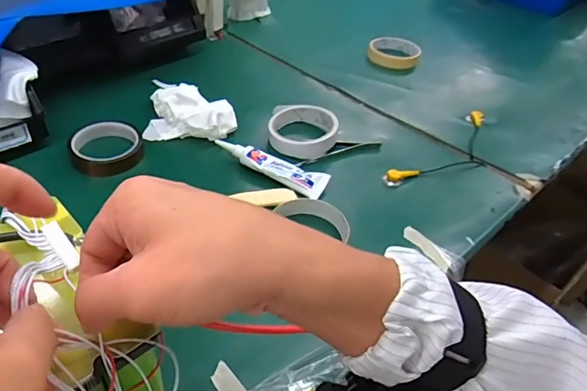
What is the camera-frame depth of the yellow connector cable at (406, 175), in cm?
58.0
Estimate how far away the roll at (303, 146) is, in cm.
60.1
